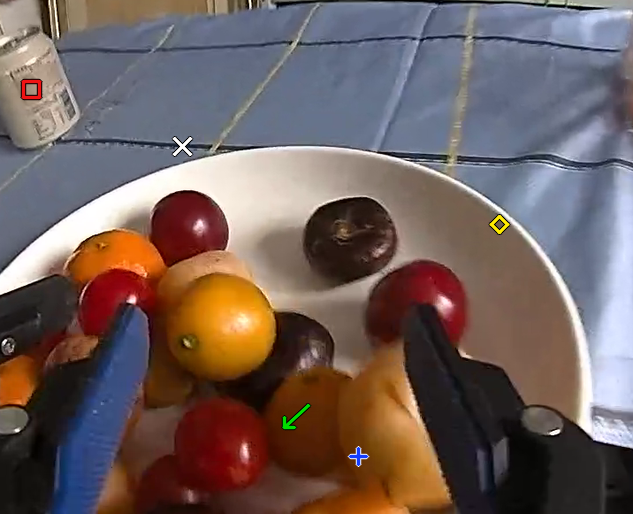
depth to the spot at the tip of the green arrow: 0.167 meters
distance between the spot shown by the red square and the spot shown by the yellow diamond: 0.350 meters
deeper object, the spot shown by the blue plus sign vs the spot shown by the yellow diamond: The spot shown by the yellow diamond
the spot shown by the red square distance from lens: 0.365 meters
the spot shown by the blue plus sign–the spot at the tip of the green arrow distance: 0.034 meters
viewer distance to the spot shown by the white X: 0.369 meters
